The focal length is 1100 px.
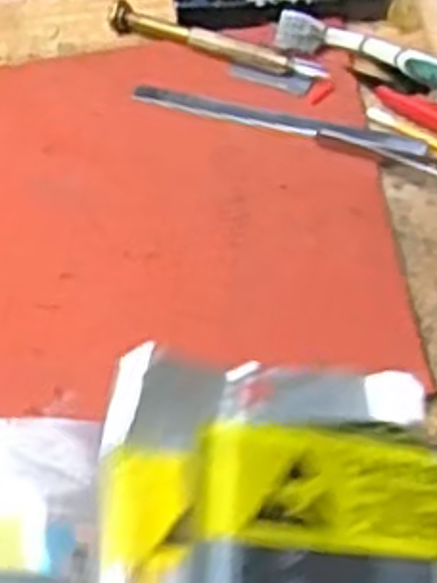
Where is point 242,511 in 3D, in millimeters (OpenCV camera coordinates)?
(6, 51, 252)

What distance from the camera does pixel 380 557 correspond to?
0.869 ft

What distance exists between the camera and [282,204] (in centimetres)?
44.4

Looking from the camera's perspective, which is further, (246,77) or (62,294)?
(246,77)

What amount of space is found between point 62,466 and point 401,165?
0.733 feet

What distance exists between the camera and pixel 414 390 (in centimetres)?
29.4

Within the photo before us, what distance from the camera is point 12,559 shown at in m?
0.271

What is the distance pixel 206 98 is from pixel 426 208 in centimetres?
10.8

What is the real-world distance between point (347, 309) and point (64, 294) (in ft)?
0.360

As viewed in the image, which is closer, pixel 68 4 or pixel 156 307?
pixel 156 307

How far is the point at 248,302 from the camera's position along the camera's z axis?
41.8 cm

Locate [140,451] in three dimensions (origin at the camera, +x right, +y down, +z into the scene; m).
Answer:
(-0.019, 0.038, 0.260)

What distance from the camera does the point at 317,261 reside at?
1.398ft

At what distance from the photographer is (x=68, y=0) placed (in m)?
0.528

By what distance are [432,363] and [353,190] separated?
0.275 feet

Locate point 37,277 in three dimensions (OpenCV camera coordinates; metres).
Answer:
(-0.071, -0.005, 0.433)

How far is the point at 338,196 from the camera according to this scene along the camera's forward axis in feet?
1.456

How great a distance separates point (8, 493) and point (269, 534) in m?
0.071

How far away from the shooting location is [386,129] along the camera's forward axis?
1.508 feet

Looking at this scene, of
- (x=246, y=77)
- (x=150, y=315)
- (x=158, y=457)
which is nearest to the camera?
(x=158, y=457)

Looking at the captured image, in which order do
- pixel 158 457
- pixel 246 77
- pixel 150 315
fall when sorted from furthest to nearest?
pixel 246 77 > pixel 150 315 > pixel 158 457

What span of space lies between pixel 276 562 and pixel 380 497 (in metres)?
0.031
